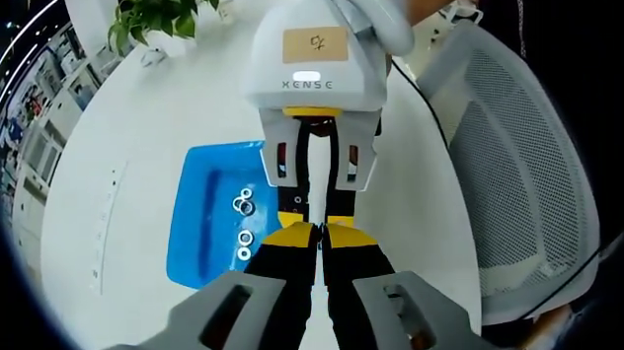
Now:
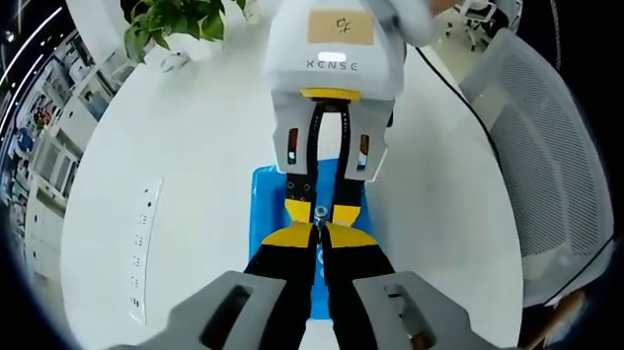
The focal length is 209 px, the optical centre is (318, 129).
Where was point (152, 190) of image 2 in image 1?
[118, 171]
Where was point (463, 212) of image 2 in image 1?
[400, 211]
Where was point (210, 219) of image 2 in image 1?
[158, 197]
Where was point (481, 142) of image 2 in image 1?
[432, 138]
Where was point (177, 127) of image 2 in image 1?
[145, 117]
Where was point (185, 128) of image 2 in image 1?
[151, 117]
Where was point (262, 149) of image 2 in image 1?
[208, 136]
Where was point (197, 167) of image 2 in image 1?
[156, 151]
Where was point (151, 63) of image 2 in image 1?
[132, 58]
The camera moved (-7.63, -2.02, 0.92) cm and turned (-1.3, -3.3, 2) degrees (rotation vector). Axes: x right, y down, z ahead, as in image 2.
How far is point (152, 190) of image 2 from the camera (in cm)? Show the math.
Match in image 1: (118, 171)
Lens distortion: too large to triangulate
Depth by eye ≈ 28.2 cm
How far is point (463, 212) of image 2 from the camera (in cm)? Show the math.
Match in image 1: (400, 211)
Lens distortion: too large to triangulate
Depth by eye ≈ 20.8 cm
